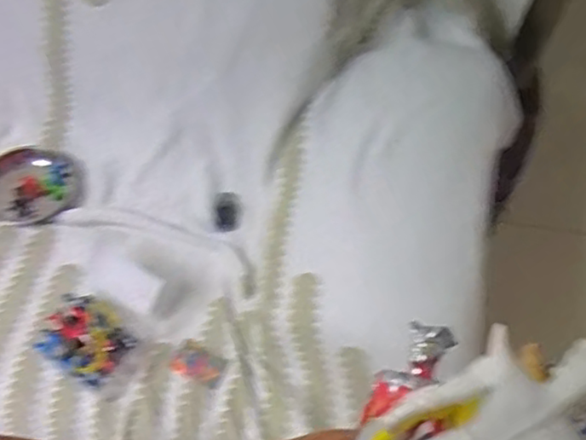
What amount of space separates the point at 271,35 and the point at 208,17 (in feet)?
0.379

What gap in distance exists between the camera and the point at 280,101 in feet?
3.999

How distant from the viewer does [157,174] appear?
1275mm

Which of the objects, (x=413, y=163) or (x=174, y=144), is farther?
(x=174, y=144)

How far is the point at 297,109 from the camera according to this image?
1.230m

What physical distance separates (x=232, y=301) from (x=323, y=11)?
1.747 feet

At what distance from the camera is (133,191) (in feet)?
4.211

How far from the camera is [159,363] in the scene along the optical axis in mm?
1092

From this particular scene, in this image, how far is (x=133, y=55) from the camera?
121.3 centimetres

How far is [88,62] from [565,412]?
1.093 meters

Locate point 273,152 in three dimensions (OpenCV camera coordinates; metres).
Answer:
(-0.035, -0.125, 1.221)

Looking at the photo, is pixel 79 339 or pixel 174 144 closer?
pixel 79 339

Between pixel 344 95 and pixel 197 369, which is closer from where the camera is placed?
pixel 197 369

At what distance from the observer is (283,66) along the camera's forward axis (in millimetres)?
1205

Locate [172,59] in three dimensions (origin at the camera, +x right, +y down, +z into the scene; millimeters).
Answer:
(-222, -297, 1212)

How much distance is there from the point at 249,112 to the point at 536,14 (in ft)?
2.284

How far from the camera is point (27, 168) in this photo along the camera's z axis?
124.4cm

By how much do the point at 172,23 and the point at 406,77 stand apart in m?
0.429

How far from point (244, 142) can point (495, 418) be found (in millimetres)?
905

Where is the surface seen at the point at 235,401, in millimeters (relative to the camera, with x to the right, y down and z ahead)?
(-95, 300, 1093)

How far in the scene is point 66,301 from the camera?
1086mm
